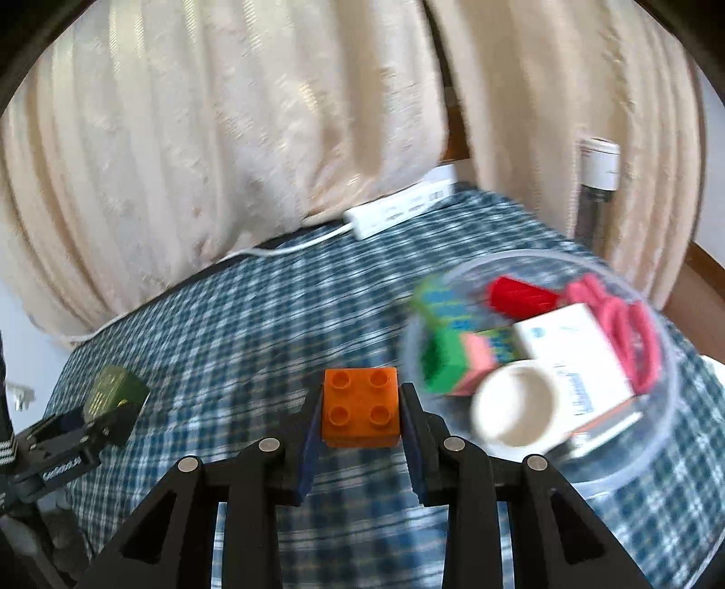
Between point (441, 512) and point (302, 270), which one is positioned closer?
point (441, 512)

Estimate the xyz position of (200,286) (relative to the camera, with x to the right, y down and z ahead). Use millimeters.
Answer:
(-307, -61, 461)

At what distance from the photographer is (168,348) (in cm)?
33.7

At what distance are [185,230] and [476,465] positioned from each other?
564mm

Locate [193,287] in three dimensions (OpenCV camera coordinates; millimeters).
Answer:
(-332, -61, 469)

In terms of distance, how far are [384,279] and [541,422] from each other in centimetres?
22.9

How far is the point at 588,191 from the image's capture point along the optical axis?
382mm

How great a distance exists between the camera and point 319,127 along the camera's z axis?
361mm

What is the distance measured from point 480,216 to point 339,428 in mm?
386

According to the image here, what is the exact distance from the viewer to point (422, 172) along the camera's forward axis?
382 millimetres

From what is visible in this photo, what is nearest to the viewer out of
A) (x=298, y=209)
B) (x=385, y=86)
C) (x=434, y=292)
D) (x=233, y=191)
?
(x=434, y=292)

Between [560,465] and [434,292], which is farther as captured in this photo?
[434,292]

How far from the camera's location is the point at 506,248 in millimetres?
300

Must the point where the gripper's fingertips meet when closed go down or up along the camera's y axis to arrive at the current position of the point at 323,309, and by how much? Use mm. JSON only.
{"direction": "up", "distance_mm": 47}

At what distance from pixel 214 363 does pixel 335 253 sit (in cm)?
22.5

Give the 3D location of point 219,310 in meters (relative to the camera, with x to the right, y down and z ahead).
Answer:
(-0.210, -0.012, 0.370)

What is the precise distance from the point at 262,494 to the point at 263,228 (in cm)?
47.9

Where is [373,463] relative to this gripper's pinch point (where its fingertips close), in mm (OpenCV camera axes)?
(5, 59, 38)

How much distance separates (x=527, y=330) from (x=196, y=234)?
1.768 feet

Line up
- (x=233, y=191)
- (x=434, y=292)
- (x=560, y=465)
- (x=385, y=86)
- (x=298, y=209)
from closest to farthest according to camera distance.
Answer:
1. (x=560, y=465)
2. (x=434, y=292)
3. (x=385, y=86)
4. (x=233, y=191)
5. (x=298, y=209)

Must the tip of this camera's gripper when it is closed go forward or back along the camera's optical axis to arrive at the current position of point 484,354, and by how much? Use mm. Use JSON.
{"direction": "forward", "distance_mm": 42}

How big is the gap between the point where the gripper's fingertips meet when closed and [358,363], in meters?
0.103

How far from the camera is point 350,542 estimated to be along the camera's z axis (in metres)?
0.129

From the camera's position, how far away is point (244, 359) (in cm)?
27.7

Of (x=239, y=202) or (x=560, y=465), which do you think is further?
(x=239, y=202)

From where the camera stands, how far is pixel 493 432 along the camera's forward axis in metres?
0.135

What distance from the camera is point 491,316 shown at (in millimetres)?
233
